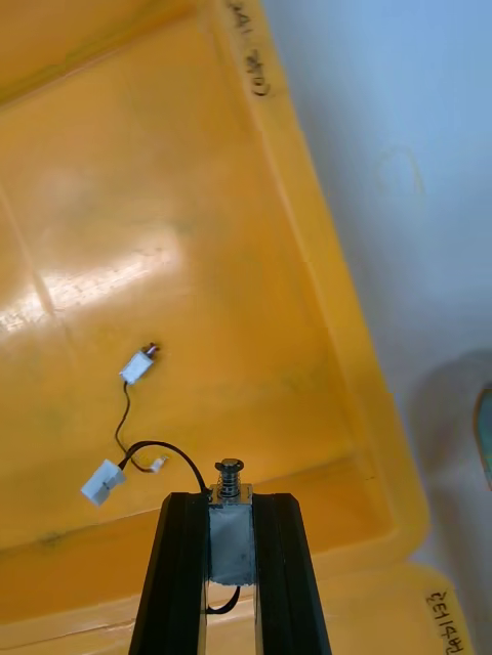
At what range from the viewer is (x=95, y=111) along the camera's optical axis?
225 mm

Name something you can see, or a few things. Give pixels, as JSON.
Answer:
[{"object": "black cable", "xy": [125, 416]}]

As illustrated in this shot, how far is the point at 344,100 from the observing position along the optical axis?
21.1 cm

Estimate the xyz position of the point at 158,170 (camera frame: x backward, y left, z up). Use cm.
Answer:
(-22.8, 4.4, 8.4)

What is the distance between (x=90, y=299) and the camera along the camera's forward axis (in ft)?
0.812

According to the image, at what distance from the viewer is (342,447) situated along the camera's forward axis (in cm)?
24.9

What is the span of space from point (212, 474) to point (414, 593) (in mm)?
127

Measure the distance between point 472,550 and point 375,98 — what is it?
280 mm

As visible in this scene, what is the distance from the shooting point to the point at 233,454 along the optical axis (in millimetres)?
258

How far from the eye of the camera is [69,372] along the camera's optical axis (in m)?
0.259

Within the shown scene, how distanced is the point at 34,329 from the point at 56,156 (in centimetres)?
10.7

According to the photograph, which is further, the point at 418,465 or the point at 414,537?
the point at 418,465

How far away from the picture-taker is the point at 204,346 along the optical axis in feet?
0.806

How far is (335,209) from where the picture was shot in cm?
22.3

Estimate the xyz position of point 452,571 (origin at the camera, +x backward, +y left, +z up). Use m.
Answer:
(-0.260, -0.141, -0.166)

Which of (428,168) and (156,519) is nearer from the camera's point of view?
(428,168)

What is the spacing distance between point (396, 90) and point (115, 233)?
0.564 feet

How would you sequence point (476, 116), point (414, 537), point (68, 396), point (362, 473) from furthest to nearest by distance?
1. point (68, 396)
2. point (362, 473)
3. point (476, 116)
4. point (414, 537)
